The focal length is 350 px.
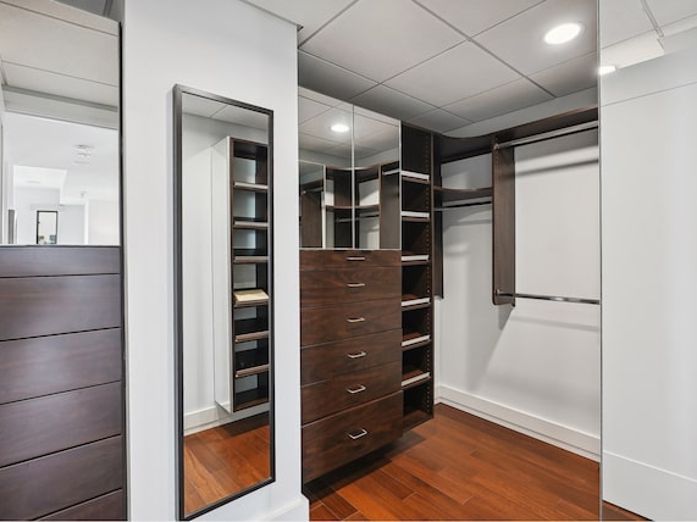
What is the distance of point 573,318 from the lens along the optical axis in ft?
8.82

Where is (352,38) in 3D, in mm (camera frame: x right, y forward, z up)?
(15, 1861, 1171)

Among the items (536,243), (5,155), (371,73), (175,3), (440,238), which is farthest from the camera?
(440,238)

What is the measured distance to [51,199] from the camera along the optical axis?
1259mm

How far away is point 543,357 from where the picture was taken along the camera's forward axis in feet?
9.29

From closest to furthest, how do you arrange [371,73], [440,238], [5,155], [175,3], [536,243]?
[5,155]
[175,3]
[371,73]
[536,243]
[440,238]

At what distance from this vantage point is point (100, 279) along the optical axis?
130cm

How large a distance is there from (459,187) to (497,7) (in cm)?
176

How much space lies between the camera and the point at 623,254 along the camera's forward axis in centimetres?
97

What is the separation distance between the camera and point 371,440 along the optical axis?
224 cm

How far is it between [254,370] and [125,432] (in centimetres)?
55

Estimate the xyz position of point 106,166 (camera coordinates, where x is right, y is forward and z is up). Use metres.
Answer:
(-0.93, 1.32, 0.37)

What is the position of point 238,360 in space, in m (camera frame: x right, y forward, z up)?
(-0.51, 1.61, -0.46)

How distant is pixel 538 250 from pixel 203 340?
8.38ft

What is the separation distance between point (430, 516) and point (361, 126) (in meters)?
2.26

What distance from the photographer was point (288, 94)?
176 cm

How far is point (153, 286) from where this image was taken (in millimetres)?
1378

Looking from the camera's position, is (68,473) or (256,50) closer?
(68,473)

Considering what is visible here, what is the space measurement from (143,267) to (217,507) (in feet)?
3.55

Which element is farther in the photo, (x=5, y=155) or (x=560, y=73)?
(x=560, y=73)

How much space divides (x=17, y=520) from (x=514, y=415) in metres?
3.11

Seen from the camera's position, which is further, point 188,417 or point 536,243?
point 536,243

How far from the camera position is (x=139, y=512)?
4.40 feet
